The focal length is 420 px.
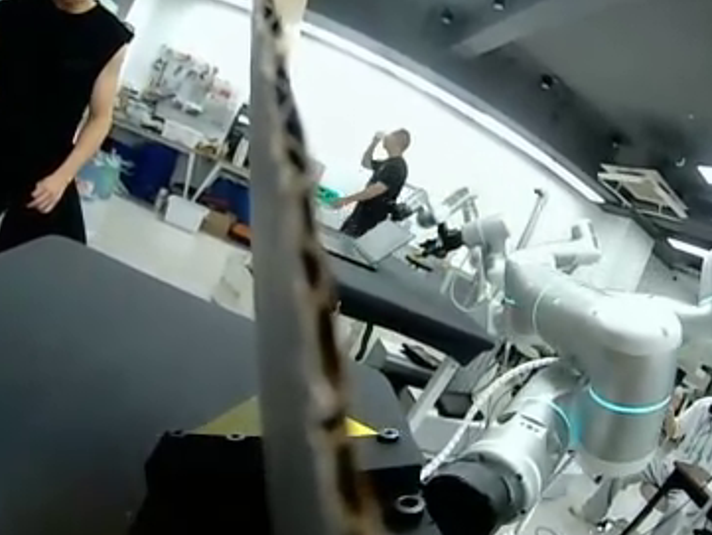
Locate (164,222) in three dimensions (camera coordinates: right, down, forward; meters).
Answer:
(-1.827, -0.429, 3.682)

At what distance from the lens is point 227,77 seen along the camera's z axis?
4277 mm

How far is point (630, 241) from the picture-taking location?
18.293ft

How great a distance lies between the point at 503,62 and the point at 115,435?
5.26 m

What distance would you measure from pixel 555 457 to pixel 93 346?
522 millimetres

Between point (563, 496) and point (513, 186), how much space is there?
414.3cm

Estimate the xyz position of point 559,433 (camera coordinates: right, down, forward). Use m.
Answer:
(0.224, 0.177, 0.385)

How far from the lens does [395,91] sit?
4709 millimetres

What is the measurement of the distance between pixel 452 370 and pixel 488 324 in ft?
1.64

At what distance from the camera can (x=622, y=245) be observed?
5568 mm

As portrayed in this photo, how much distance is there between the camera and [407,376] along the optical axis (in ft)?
7.21

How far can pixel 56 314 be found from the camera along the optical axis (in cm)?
41.0

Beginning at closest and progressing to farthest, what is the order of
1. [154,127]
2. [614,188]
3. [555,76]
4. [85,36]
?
[85,36] < [154,127] < [555,76] < [614,188]

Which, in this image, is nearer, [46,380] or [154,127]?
[46,380]

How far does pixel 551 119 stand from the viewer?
4.68 m

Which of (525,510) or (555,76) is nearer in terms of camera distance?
(525,510)

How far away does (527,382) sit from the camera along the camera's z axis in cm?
48.5

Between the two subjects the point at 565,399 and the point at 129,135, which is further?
the point at 129,135

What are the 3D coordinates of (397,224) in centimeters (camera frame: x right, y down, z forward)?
(20.2, -20.7, 199.8)

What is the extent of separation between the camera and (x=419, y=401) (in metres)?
1.65

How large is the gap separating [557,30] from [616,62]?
2.221 feet

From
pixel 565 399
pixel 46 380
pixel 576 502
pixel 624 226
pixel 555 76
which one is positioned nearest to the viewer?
pixel 46 380

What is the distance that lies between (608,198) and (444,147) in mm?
2694
